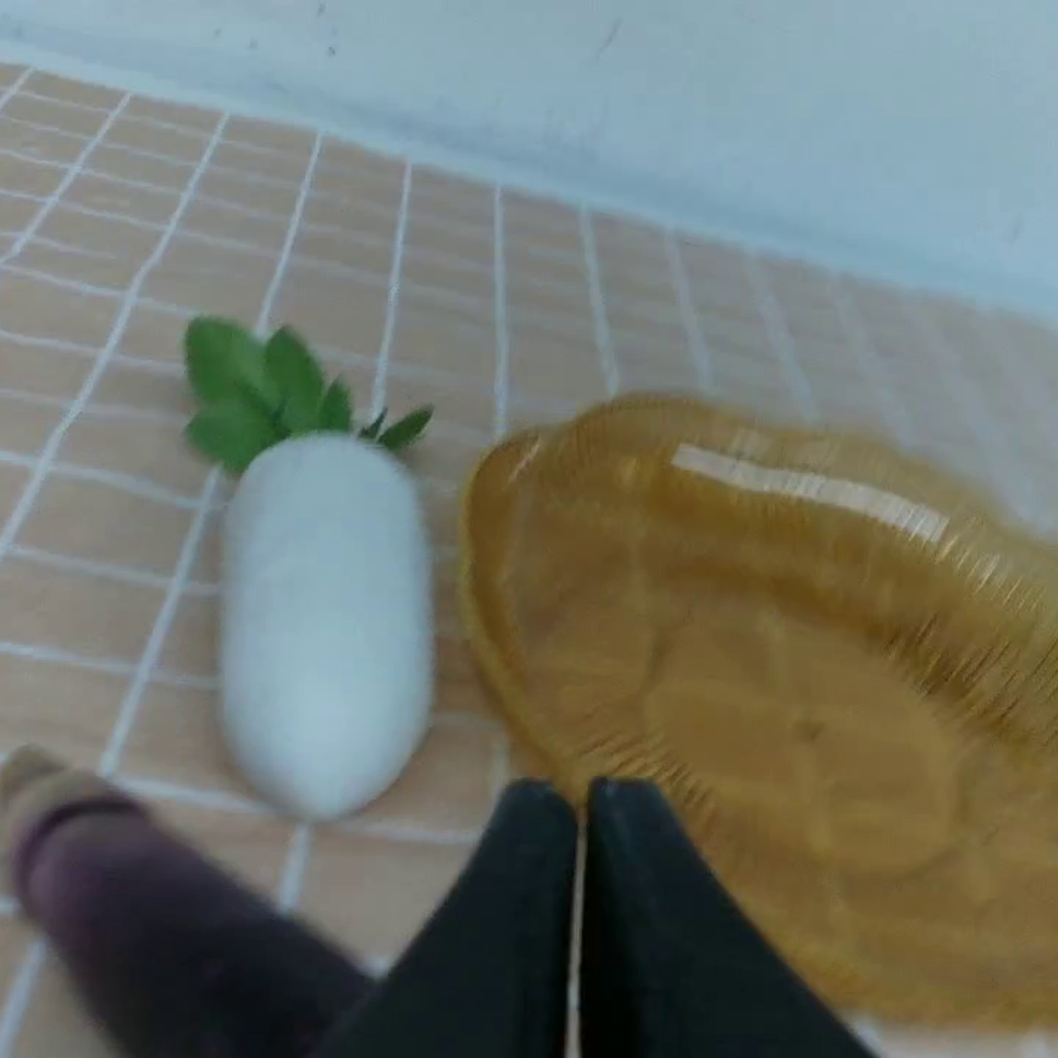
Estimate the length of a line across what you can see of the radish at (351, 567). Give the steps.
Physical size ≈ 5.3 cm
Edges: (222, 568), (429, 567)
Size in the image = √((429 − 222)² + (568 − 567)²) = 207 px
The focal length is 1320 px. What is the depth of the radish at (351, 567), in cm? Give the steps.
Depth = focal length × physical size / size in the image = 1320 × 5.3 / 207 = 33.8 cm
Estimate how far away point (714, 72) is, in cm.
69.0
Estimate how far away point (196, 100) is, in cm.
68.4
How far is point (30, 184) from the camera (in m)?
0.551
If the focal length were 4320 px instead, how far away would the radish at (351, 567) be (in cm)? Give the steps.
Depth = focal length × physical size / size in the image = 4320 × 5.3 / 207 = 110.6 cm
